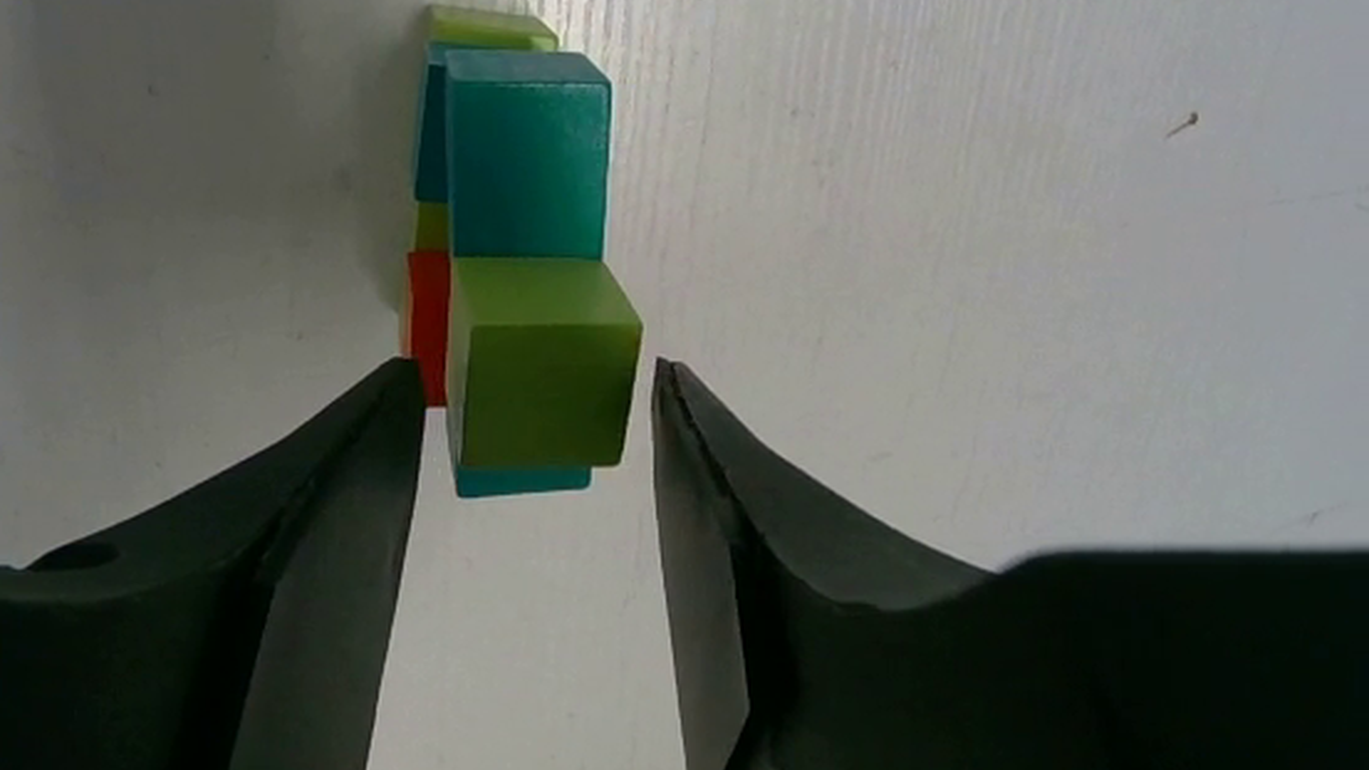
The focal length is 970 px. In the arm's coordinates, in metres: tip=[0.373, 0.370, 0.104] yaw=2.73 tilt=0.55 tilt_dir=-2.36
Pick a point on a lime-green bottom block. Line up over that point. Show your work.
Lime-green bottom block: at (545, 330)
Going straight down, the gripper lands at: (536, 385)
Gap right in the picture: about -0.001 m
Gap up in the picture: about 0.014 m
Picture right, in the arm's axes = (cos(yaw), sin(yaw)) = (cos(2.73), sin(2.73)) = (-0.916, 0.400)
Picture up, in the arm's axes = (-sin(yaw), cos(yaw)) = (-0.400, -0.916)
Move = gap right * picture right + gap up * picture up = -0.001 * (-0.916, 0.400) + 0.014 * (-0.400, -0.916) = (-0.005, -0.013) m
Goal = tip + move = (0.373, 0.370) + (-0.005, -0.013) = (0.368, 0.357) m
Length of the move = sqrt((-0.005)^2 + (-0.013)^2) = 0.014 m
Lined up before moving (within 0.02 m)? 0.014 < 0.02, so yes
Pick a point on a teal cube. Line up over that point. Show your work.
Teal cube: at (523, 112)
Going straight down, the gripper lands at: (536, 385)
Gap right in the picture: about 0.001 m
Gap up in the picture: about 0.040 m
Picture right, in the arm's axes = (cos(yaw), sin(yaw)) = (cos(2.73), sin(2.73)) = (-0.916, 0.400)
Picture up, in the arm's axes = (-sin(yaw), cos(yaw)) = (-0.400, -0.916)
Move = gap right * picture right + gap up * picture up = 0.001 * (-0.916, 0.400) + 0.040 * (-0.400, -0.916) = (-0.017, -0.036) m
Goal = tip + move = (0.373, 0.370) + (-0.017, -0.036) = (0.356, 0.334) m
Length of the move = sqrt((-0.017)^2 + (-0.036)^2) = 0.040 m
Lined up before moving (within 0.02 m)? 0.040 >= 0.02, so no
